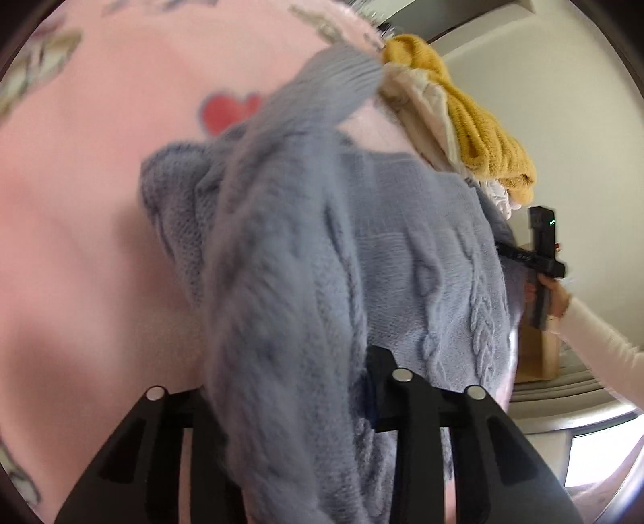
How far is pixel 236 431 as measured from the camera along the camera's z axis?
5.5cm

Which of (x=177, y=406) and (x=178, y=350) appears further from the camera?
(x=178, y=350)

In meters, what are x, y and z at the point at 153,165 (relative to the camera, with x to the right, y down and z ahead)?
(-0.070, -0.045, 0.080)

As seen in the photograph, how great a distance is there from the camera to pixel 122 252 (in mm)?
84

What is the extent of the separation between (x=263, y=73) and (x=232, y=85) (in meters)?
0.048

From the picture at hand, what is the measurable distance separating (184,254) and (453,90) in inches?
22.13

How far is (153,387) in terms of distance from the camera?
2.58 inches

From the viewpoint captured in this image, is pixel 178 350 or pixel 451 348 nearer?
pixel 178 350

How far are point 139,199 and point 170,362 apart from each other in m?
0.075

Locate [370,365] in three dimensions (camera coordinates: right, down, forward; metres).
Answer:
(0.018, 0.034, 0.083)

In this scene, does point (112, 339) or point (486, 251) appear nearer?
point (112, 339)

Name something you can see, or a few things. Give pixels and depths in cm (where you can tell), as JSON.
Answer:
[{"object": "sweater", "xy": [423, 258], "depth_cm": 13.8}, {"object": "pink blanket", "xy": [81, 202]}, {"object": "white sleeve", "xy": [604, 347]}]

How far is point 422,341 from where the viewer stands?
0.432 ft

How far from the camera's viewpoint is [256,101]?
151mm

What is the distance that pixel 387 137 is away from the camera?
0.985ft

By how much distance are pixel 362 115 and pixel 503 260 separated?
309 millimetres

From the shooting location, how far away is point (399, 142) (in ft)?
1.083

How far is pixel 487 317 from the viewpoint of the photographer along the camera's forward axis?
17.4cm
